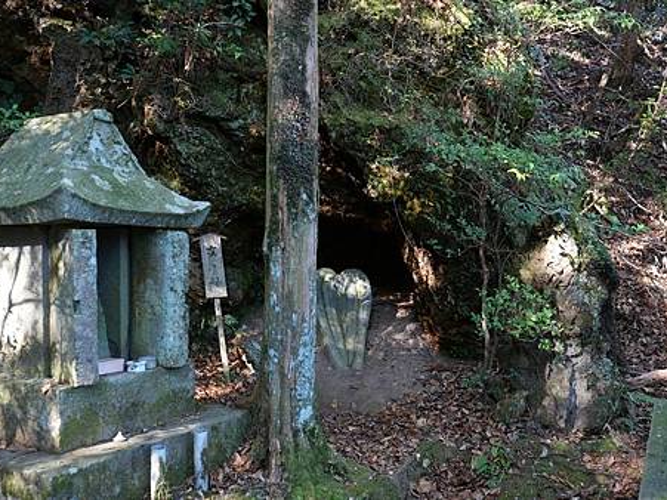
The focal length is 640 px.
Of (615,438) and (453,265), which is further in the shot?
(453,265)

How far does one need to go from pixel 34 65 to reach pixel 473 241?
6844mm

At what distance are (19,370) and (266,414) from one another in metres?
1.96

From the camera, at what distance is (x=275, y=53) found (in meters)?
5.19

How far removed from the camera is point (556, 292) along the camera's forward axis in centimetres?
709

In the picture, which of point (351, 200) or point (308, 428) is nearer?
point (308, 428)

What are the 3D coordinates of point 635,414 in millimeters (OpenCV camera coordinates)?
(3210, 1760, 7083)

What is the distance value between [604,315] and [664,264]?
134 inches

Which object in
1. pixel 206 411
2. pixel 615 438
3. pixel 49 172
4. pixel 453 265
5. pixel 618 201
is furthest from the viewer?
pixel 618 201

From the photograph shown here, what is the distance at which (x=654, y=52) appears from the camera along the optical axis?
1217 centimetres

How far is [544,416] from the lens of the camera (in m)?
6.90

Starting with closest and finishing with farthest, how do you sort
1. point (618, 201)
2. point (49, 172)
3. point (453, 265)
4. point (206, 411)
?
point (49, 172) < point (206, 411) < point (453, 265) < point (618, 201)

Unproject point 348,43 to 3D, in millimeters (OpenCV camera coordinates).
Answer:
(188, -2690, 8406)

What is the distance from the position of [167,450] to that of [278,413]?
90cm

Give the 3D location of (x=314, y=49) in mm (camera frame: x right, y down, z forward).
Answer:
(-160, -1642, 5263)

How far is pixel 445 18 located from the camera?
8529mm

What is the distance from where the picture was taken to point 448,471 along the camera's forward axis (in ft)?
20.0

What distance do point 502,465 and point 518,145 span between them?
3.76 meters

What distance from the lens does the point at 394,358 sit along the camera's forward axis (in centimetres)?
820

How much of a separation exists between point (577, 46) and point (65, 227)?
13126 mm

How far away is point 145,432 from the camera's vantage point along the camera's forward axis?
4945mm

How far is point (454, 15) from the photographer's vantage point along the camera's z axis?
28.0 ft
